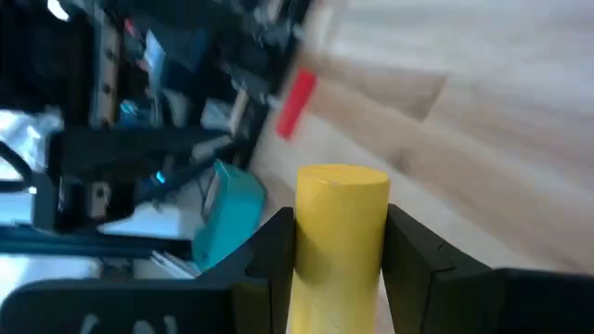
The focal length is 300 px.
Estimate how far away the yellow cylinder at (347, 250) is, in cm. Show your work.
Real size ≈ 2.6 cm
Opposite edges: (296, 248), (380, 252)
Apparent size = sqrt((380 - 296)^2 + (252 - 248)^2) = 84 px
Depth = focal length * real size / apparent size = 300 * 2.6 / 84 = 9.3 cm
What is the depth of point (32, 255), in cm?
42.7
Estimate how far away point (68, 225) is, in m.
0.162
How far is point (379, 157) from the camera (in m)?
0.262
